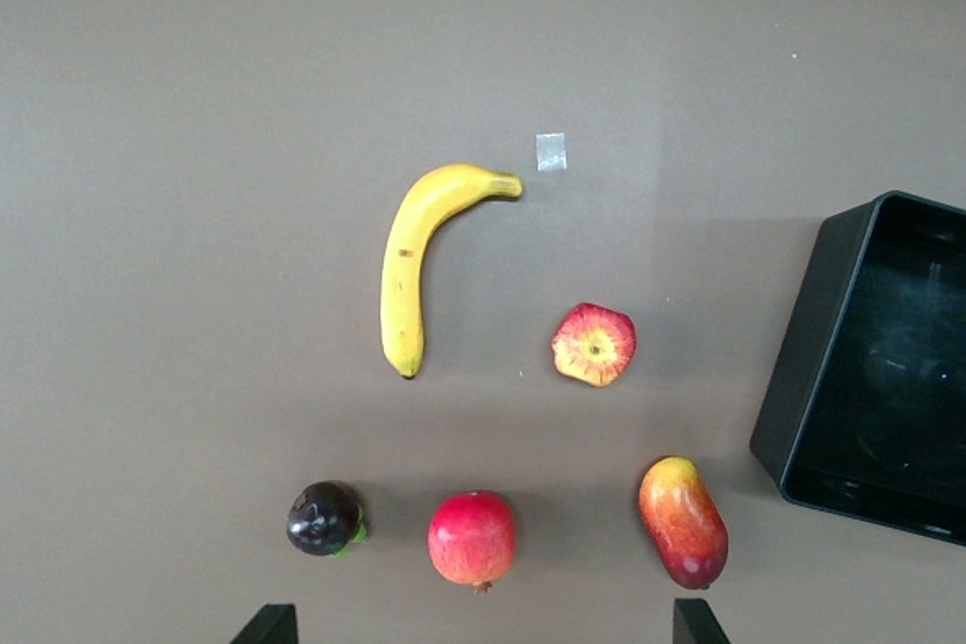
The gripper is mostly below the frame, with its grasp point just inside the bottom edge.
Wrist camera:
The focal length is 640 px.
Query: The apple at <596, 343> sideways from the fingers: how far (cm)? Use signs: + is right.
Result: +6
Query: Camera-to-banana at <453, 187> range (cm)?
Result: 51
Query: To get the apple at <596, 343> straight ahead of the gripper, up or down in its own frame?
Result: up
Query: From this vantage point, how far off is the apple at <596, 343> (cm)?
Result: 50
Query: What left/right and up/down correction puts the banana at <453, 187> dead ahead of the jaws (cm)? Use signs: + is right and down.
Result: (-5, -18)
